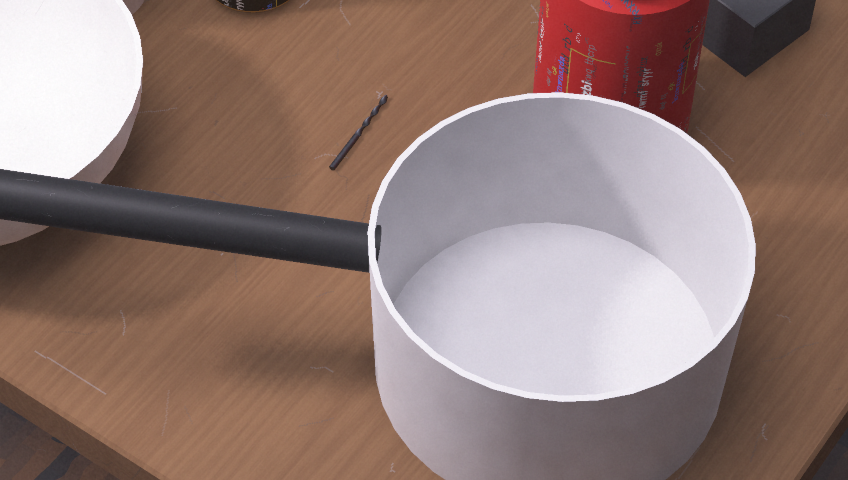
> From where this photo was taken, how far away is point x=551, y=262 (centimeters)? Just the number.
106.7
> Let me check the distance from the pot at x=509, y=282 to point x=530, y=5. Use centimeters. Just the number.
18.8
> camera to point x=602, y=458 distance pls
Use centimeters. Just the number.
95.2
